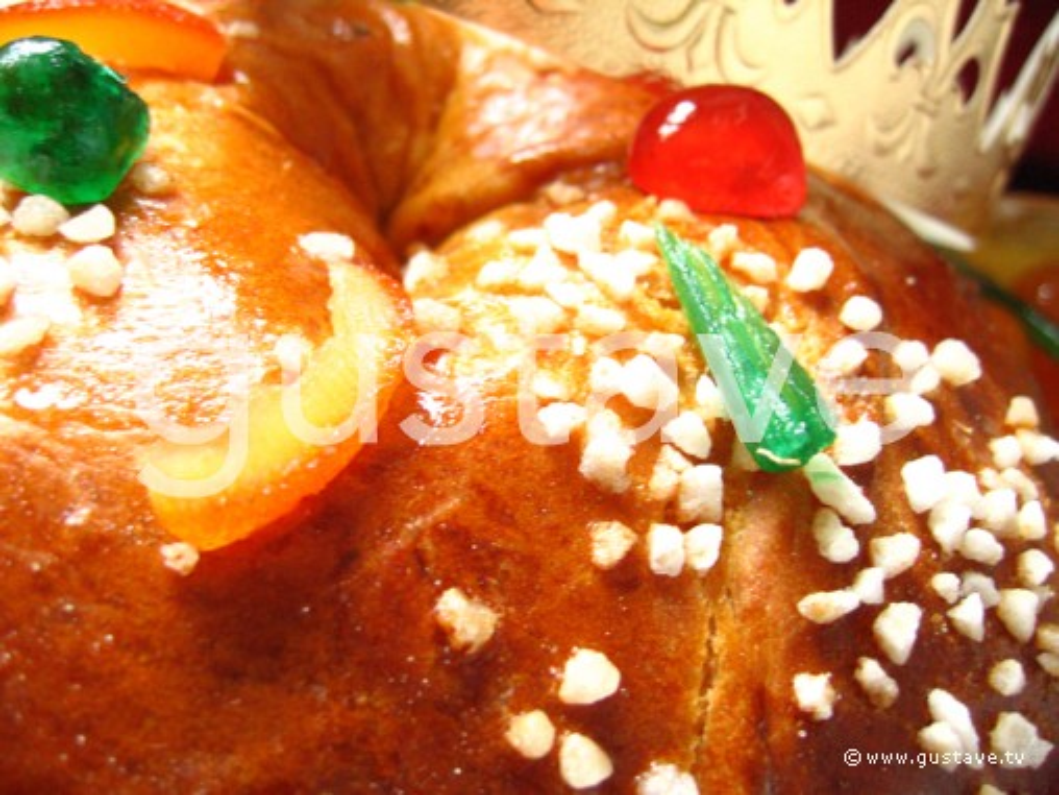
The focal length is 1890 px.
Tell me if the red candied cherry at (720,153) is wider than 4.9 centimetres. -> no
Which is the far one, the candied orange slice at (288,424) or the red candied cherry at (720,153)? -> I think the red candied cherry.
